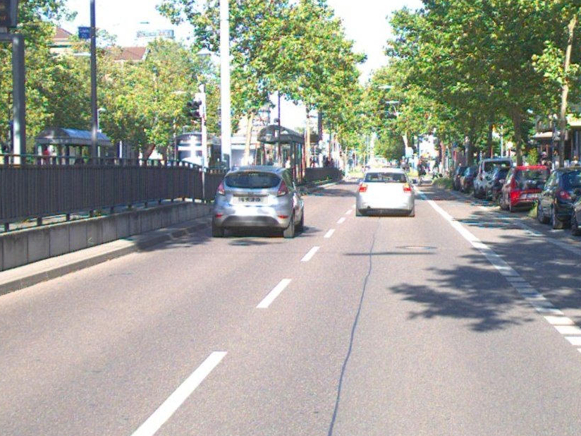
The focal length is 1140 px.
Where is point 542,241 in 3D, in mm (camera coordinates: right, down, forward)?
(5093, 466, 22717)

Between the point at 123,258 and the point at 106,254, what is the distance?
31cm

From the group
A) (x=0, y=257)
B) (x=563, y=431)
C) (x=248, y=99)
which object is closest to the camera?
(x=563, y=431)

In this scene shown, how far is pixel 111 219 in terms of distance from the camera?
67.0ft

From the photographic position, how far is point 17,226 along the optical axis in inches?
613

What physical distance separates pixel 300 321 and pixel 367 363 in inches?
94.5

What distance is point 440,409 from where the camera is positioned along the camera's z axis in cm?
700

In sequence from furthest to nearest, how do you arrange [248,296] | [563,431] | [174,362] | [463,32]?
[463,32] → [248,296] → [174,362] → [563,431]

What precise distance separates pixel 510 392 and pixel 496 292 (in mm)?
6347

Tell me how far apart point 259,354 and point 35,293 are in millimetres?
4729

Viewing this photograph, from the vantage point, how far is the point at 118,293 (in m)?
13.0

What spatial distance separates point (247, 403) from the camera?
7146 mm

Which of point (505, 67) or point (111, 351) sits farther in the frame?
point (505, 67)

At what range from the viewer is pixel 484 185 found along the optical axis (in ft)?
172

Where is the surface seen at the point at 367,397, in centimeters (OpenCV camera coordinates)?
(49, 109, 731)

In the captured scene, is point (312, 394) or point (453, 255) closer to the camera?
point (312, 394)

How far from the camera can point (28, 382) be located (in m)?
7.88

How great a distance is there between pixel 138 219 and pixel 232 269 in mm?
6613

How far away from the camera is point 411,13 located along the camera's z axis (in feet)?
139

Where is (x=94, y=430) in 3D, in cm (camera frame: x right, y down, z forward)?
(-107, 111, 651)

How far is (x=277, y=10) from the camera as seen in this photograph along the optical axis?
48081 millimetres

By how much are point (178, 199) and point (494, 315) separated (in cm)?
1678

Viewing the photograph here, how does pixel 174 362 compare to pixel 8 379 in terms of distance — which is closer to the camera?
pixel 8 379
